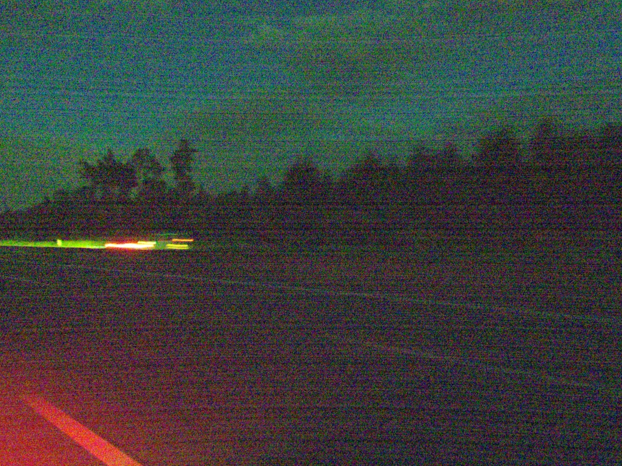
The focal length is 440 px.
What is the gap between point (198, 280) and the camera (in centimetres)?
1455

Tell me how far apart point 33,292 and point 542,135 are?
176ft

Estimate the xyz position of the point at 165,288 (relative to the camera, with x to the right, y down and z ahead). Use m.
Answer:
(-4.05, 1.50, 12.39)

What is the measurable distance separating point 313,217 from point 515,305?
66278 millimetres

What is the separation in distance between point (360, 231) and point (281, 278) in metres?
32.7

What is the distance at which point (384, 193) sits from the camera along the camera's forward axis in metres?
60.8

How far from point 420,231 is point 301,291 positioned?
3080 centimetres

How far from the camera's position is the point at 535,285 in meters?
9.02

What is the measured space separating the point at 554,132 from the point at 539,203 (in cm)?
1201

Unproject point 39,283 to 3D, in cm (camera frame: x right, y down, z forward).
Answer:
(-872, 159, 1433)

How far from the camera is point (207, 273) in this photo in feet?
53.5

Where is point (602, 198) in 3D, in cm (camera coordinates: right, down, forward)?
(2940, -342, 4447)

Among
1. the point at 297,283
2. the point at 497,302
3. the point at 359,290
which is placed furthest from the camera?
the point at 297,283

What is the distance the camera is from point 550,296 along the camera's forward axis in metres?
8.69

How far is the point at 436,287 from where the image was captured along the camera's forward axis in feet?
33.9

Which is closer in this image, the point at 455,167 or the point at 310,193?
the point at 455,167

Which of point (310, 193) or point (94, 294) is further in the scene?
point (310, 193)

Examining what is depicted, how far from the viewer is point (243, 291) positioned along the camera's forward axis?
1129 centimetres

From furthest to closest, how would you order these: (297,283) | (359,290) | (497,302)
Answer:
(297,283) > (359,290) > (497,302)

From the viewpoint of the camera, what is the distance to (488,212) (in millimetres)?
50871

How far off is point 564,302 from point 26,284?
14.9 meters

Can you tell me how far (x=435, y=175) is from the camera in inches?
2153

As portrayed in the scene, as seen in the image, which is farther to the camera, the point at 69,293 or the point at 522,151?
the point at 522,151
